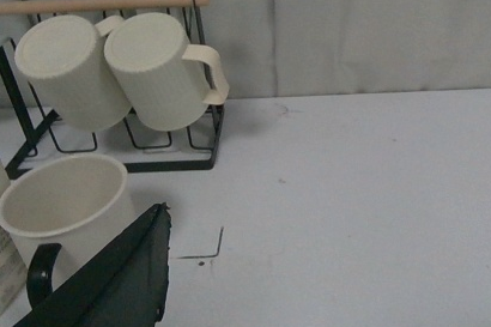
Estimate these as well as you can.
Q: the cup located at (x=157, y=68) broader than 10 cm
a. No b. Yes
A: a
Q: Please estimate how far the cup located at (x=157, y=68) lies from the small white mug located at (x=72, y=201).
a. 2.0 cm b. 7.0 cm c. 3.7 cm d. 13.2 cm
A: d
